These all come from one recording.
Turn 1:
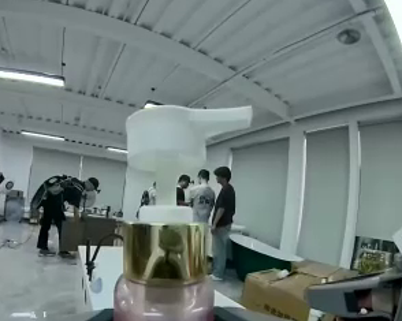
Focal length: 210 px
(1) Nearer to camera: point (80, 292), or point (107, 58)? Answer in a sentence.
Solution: Between point (80, 292) and point (107, 58), the one that comes first in depth is point (80, 292).
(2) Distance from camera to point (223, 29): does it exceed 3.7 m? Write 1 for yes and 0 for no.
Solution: 0
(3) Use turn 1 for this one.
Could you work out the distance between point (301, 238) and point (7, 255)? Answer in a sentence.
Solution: Point (7, 255) lies at a distance from point (301, 238) of about 4.95 m.
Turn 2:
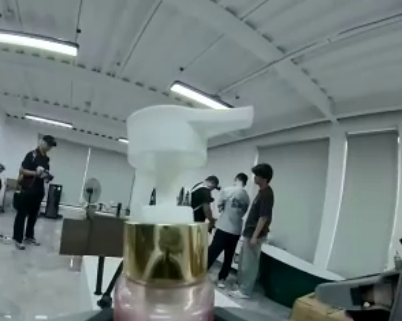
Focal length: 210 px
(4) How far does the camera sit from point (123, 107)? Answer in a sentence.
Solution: Seen from the camera, point (123, 107) lies at a depth of 4.44 m.
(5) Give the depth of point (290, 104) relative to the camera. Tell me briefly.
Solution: By my estimate, point (290, 104) is 3.51 m from the camera.
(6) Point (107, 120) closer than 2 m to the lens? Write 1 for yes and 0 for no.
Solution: 0
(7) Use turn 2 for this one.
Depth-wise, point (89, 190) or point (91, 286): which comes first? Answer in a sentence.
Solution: Of the two, point (89, 190) and point (91, 286), the one nearest the camera is point (91, 286).
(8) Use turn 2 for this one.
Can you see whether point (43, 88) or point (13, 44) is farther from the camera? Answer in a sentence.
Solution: Comparing point (13, 44) and point (43, 88), the more distant object is point (43, 88).
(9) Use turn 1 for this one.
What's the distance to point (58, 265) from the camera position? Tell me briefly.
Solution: The camera sees point (58, 265) at a depth of 2.30 m.
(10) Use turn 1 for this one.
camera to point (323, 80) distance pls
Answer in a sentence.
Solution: Relative to the camera, point (323, 80) sits at a depth of 2.89 m.
